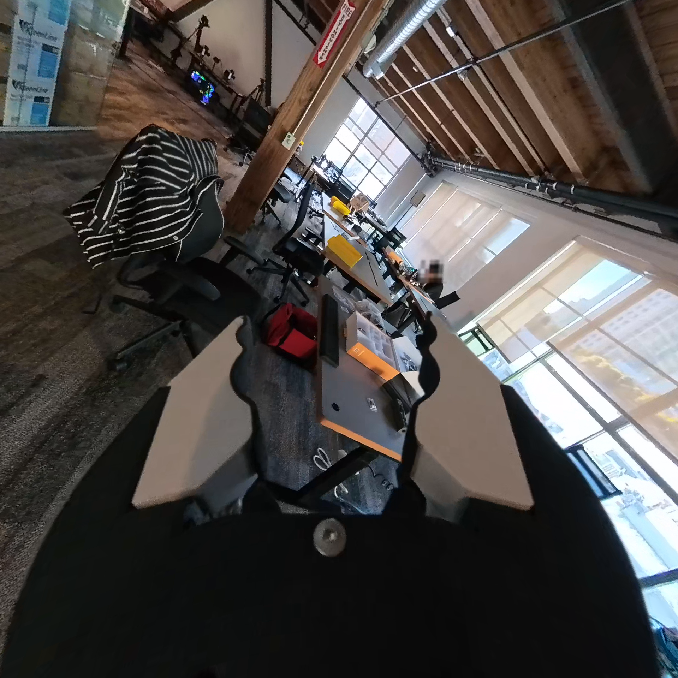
**Question:** Taking 8.2 ft as the threshold, is the distant bench at (352, 399) beyond it from the camera? Format: JSON
**Answer:** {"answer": false}

**Question:** For pixel (636, 269) and the orange box at (371, 354), which is farther from the camera? Format: JSON
**Answer:** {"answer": "pixel (636, 269)"}

**Question:** How far back from the lens is pixel (122, 531)? (Unit: feet) Format: JSON
**Answer:** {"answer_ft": 0.2}

**Question:** how far the distant bench at (352, 399) from the orange box at (371, 354)
(Unit: feet) Format: JSON
**Answer:** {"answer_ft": 1.0}

**Question:** Tell me whether pixel (661, 544) is closer to the camera than pixel (11, 178). Format: JSON
**Answer:** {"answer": false}

